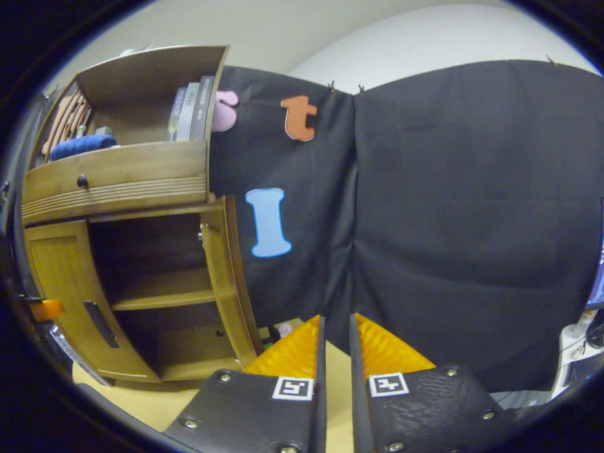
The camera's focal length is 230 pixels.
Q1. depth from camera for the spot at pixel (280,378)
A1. Looks like 0.069 metres.

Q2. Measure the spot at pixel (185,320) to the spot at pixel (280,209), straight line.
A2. Looks like 0.636 metres.

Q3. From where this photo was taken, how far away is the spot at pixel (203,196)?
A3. Approximately 0.403 metres.

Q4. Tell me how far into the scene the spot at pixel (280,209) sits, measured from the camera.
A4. Maybe 0.892 metres.

